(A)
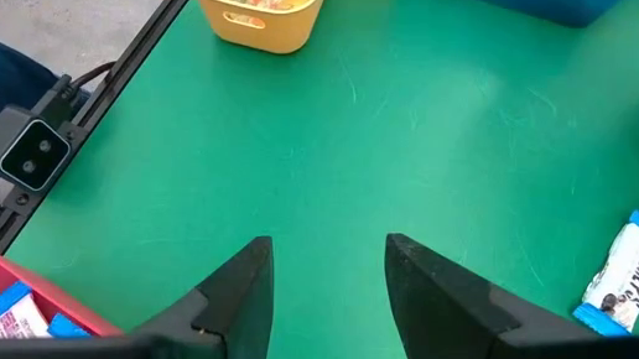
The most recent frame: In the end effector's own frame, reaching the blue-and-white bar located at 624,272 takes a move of 21 centimeters to the right, 9 centimeters down and 13 centimeters forward.
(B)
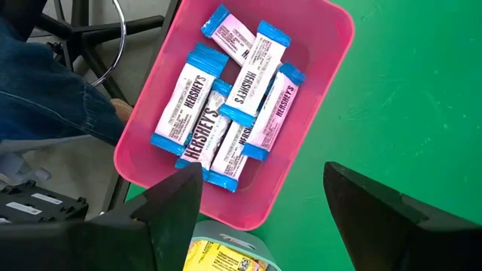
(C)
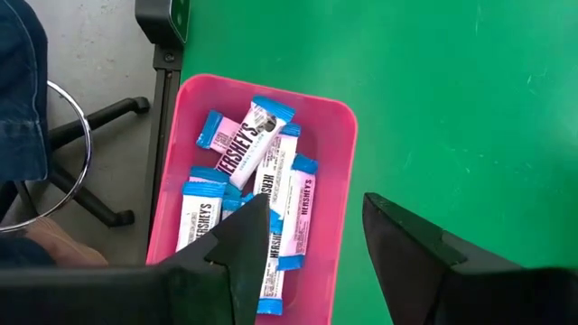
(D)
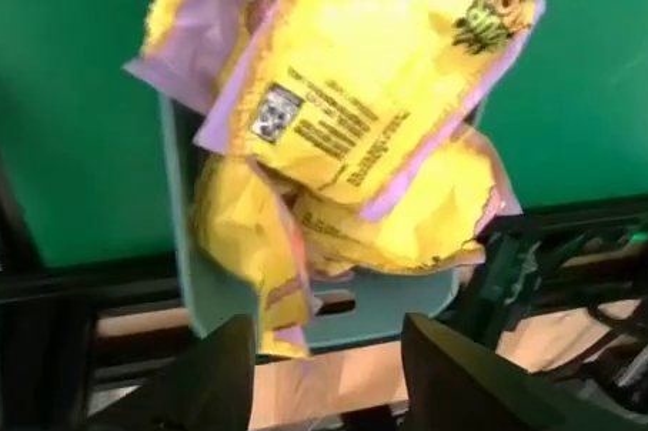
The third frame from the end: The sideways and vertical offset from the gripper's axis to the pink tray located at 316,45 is 6 centimeters to the right and 5 centimeters up.
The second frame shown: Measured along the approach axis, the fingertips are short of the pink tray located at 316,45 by 15 centimeters.
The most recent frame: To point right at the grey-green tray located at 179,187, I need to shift 4 centimeters to the left and 3 centimeters up.
